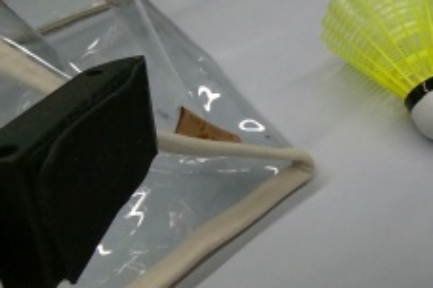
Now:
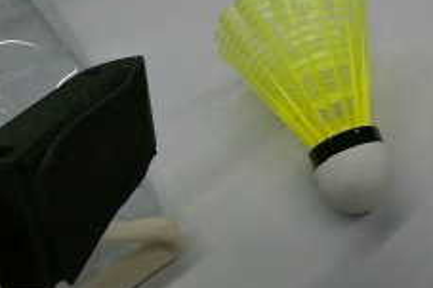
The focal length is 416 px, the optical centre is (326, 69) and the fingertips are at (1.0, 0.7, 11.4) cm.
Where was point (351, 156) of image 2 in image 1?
out of view
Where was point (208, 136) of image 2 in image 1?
[314, 102]
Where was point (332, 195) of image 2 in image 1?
[428, 124]
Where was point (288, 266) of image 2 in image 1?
[399, 180]
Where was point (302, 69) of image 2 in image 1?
[397, 34]
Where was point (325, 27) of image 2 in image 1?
[411, 4]
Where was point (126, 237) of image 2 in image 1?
[274, 157]
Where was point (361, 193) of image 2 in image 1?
out of view
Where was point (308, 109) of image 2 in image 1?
[403, 64]
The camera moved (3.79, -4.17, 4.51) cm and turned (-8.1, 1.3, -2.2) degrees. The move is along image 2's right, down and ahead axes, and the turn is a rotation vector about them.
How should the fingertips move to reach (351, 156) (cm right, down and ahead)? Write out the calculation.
In image 1: out of view, so can't triangulate
Estimated depth: about 13.4 cm
Right of the camera = (x - centre x) * depth / focal length = (351 - 326) * 13.4 / 416 = 0.8 cm
Down from the camera = (y - centre y) * depth / focal length = (156 - 69) * 13.4 / 416 = 2.8 cm
From the fingertips = (right, down, depth) - fingertips = (0.8, 2.8, 13.4) - (1.0, 0.7, 11.4) = (-0.2, 2.1, 2.0) cm
Would closing now pinch that exact spot? no
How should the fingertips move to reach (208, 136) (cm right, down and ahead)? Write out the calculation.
In image 1: (314, 102)
Lens distortion: small
With the camera's turn undone = (314, 102) rotated by (8.1, -1.3, 2.2) degrees = (304, 42)
Parallax in x = 304 - 208 = 96 px
Pixels from centre = 304 - 326 = -22 px
Depth = (focal length * move right - pixels from centre * move ahead) / parallax = (416 * 3.79 - (-22) * 4.51) / 96 = (1576.64 - (-99.22)) / 96 = 1675.86 / 96 = 17.5 cm
Right of the camera = (x - centre x) * depth / focal length = (208 - 326) * 17.5 / 416 = -5.0 cm
Down from the camera = (y - centre y) * depth / focal length = (136 - 69) * 17.5 / 416 = 2.8 cm
From the fingertips = (right, down, depth) - fingertips = (-5.0, 2.8, 17.5) - (1.0, 0.7, 11.4) = (-6.0, 2.1, 6.1) cm
Would closing now pinch that exact spot? no
